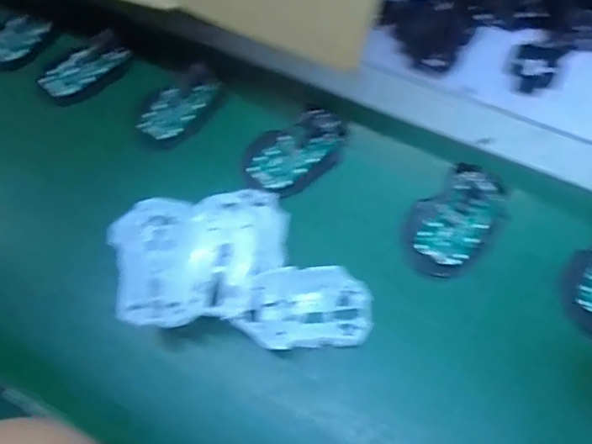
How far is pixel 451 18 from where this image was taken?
0.559 m

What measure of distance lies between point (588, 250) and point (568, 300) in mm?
53

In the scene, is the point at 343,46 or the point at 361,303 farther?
the point at 361,303

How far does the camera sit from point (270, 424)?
401mm

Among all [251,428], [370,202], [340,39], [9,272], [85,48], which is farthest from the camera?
[9,272]

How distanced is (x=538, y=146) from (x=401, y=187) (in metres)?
0.143

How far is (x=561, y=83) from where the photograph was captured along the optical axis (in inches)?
20.81

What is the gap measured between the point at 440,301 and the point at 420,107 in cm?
21.2

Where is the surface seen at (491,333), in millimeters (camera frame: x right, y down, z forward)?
(170, 97, 428)

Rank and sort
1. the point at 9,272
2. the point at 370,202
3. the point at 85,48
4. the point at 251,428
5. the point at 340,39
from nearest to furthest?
the point at 340,39 → the point at 251,428 → the point at 370,202 → the point at 85,48 → the point at 9,272

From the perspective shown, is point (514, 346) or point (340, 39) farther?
point (514, 346)

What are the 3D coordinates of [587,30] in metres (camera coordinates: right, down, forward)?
(0.319, -0.209, 0.538)

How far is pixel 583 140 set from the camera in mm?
507

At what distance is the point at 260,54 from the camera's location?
0.496m

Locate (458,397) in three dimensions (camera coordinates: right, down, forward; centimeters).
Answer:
(13.9, 15.0, 42.1)

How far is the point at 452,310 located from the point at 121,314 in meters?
0.281

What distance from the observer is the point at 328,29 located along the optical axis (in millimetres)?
336

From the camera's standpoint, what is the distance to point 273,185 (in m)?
0.480

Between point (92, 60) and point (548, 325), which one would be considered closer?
point (548, 325)

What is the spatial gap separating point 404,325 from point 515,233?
0.132 metres

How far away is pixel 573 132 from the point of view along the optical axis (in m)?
0.513

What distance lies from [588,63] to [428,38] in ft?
0.564

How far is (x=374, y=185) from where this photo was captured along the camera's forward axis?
51.7 cm
